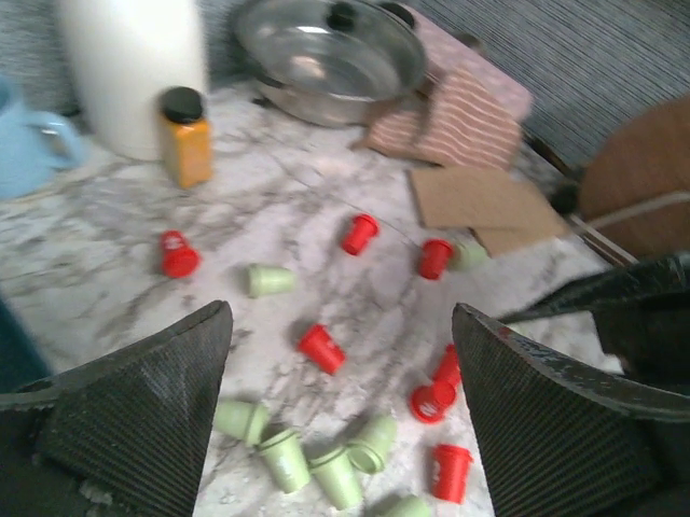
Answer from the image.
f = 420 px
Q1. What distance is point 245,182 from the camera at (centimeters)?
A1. I'd estimate 51 centimeters.

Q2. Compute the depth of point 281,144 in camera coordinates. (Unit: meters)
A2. Estimated at 0.56 meters.

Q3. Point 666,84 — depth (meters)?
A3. Roughly 0.61 meters from the viewpoint.

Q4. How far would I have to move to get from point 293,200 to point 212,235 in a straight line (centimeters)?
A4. Approximately 11 centimeters.

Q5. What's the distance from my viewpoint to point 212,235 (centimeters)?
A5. The depth is 46 centimeters.

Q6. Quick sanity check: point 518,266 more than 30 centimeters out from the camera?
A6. yep

